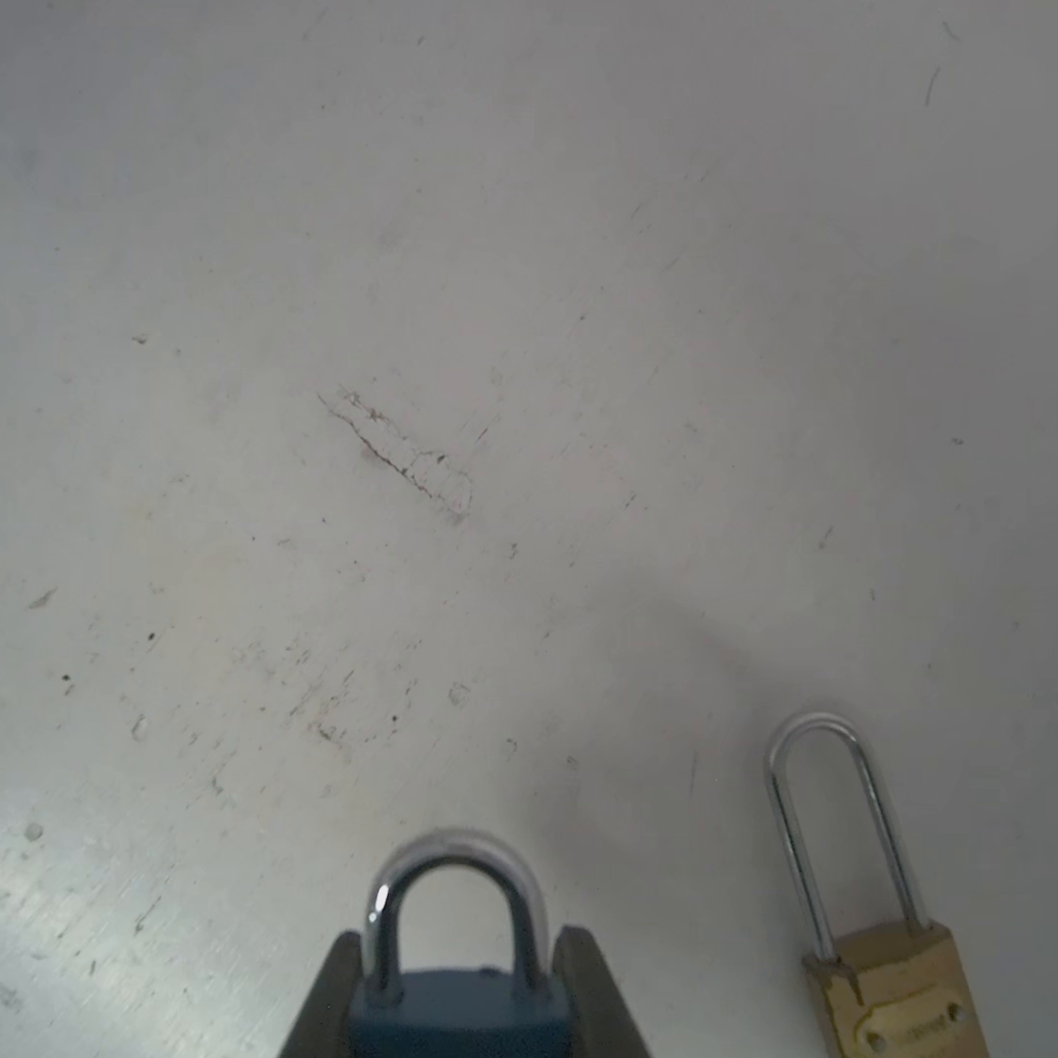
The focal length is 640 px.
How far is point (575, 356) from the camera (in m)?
0.150
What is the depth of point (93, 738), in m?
0.142
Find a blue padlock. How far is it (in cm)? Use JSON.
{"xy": [460, 1040], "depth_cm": 7.2}
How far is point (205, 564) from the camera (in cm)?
14.5
